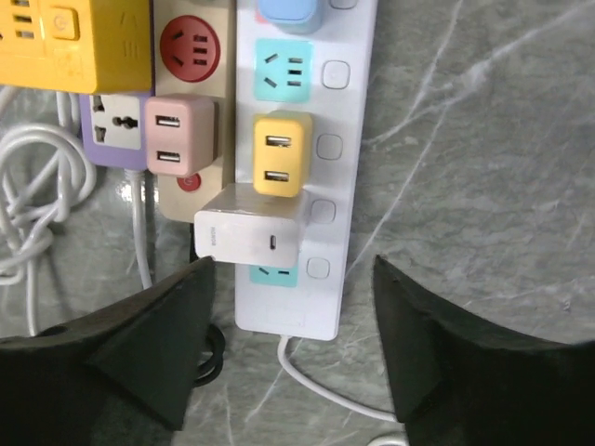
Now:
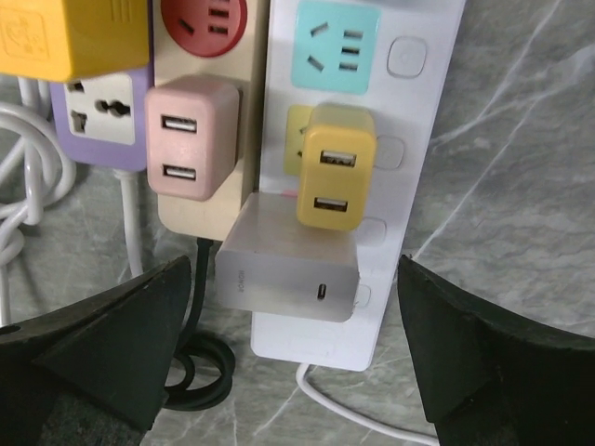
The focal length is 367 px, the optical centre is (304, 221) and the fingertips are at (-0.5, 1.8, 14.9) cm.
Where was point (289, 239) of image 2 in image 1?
[251, 206]
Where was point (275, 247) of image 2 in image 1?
[239, 209]
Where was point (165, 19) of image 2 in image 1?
[162, 56]
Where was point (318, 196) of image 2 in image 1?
[266, 170]
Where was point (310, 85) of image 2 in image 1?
[268, 98]
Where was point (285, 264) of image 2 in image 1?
[245, 220]
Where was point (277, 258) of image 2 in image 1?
[238, 216]
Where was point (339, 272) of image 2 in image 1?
[284, 224]
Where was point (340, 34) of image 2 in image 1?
[286, 61]
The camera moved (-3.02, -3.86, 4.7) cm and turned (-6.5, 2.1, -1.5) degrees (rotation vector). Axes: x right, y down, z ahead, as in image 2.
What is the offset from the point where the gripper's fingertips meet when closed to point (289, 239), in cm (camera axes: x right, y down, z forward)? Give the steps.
Match in image 1: (251, 206)
Lens distortion: small
With the camera's turn undone = (251, 206) rotated by (6.5, -2.1, 1.5) degrees = (237, 162)
Parallax in y = 162 - 239 = -77 px
Pixels from centre = 162 - 221 = -59 px
Depth = (focal length * move down - pixels from centre * move ahead) / parallax = (367 * (-3.86) - (-59) * 4.7) / (-77) = (-1416.62 - (-277.3)) / (-77) = -1139.32 / (-77) = 14.8 cm
Right of the camera = (x - centre x) * depth / focal length = (289 - 304) * 14.8 / 367 = -0.6 cm
Down from the camera = (y - centre y) * depth / focal length = (239 - 221) * 14.8 / 367 = 0.7 cm
From the fingertips = (right, down, depth) - fingertips = (-0.6, 0.7, 14.8) - (-0.5, 1.8, 14.9) = (-0.1, -1.1, -0.1) cm
Between the fingers? maybe
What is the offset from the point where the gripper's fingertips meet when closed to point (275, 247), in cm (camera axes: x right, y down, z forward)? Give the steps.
Match in image 1: (239, 209)
Lens distortion: small
With the camera's turn undone = (239, 209) rotated by (6.5, -2.1, 1.5) degrees = (225, 165)
Parallax in y = 165 - 247 = -82 px
Pixels from centre = 165 - 221 = -56 px
Depth = (focal length * move down - pixels from centre * move ahead) / parallax = (367 * (-3.86) - (-56) * 4.7) / (-82) = (-1416.62 - (-263.2)) / (-82) = -1153.42 / (-82) = 14.1 cm
Right of the camera = (x - centre x) * depth / focal length = (275 - 304) * 14.1 / 367 = -1.1 cm
Down from the camera = (y - centre y) * depth / focal length = (247 - 221) * 14.1 / 367 = 1.0 cm
From the fingertips = (right, down, depth) - fingertips = (-1.1, 1.0, 14.1) - (-0.5, 1.8, 14.9) = (-0.6, -0.8, -0.8) cm
Between the fingers? maybe
